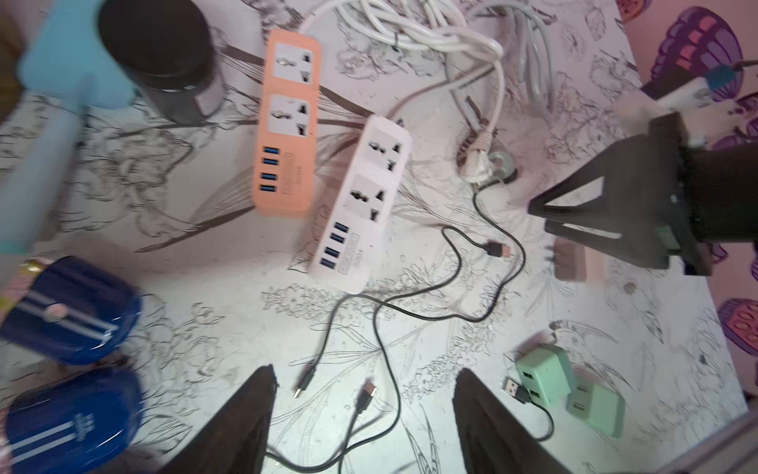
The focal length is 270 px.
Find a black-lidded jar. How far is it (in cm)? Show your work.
Location: (154, 33)
Edge pixels: (131, 79), (206, 21)
Size in the image = sqrt((206 - 131)**2 + (79 - 21)**2) = 95 px
Actual size ~ 6.5 cm
Depth = focal length * actual size / size in the image = 270 * 6.5 / 95 = 18.5 cm
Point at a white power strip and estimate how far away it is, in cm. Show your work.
Location: (348, 252)
Edge pixels: (335, 287), (398, 125)
Size in the image = sqrt((398 - 335)**2 + (287 - 125)**2) = 174 px
Actual size ~ 15.7 cm
Depth = focal length * actual size / size in the image = 270 * 15.7 / 174 = 24.4 cm
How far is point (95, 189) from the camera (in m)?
0.21
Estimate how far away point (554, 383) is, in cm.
26.8
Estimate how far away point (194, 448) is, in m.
0.06
